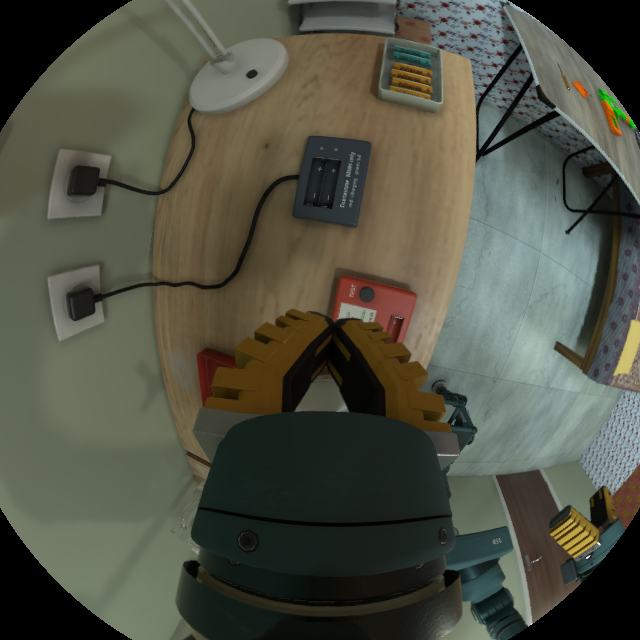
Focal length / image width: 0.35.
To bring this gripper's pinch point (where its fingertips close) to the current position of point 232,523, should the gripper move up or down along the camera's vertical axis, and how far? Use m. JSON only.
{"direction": "down", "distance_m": 0.019}

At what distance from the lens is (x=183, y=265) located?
0.935ft

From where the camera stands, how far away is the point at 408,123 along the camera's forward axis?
0.575ft

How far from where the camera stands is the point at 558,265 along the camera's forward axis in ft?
2.476

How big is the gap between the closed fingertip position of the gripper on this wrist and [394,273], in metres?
0.158

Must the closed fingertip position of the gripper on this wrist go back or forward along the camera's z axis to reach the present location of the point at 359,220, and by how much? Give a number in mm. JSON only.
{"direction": "forward", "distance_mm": 109}

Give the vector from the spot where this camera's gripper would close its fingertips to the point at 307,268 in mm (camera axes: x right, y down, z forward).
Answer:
(-20, -75, 137)

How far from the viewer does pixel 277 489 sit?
0.030m

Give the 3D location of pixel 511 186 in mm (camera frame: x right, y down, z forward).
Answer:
(1011, -704, 717)

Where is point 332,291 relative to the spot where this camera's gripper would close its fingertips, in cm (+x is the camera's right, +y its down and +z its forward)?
(0.9, -4.8, 13.9)

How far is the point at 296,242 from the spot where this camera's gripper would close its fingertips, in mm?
170

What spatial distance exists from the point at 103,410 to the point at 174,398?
172 millimetres

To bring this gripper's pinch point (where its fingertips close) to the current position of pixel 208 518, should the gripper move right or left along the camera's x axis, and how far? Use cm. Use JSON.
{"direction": "left", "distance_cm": 2.7}

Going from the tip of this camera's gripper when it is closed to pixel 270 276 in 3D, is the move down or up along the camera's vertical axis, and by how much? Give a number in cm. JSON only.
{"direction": "up", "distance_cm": 6.9}

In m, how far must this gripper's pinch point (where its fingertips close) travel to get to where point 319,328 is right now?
0.018

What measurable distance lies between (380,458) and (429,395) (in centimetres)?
4.8

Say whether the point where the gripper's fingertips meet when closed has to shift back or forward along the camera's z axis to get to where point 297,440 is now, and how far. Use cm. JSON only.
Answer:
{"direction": "back", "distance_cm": 7.9}

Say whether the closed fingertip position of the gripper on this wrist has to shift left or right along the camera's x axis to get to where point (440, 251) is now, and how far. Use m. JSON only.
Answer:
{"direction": "right", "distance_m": 0.130}

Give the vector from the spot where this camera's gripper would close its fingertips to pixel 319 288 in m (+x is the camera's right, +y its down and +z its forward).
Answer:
(-0.006, -0.052, 0.141)

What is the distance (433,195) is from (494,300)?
3.536 feet
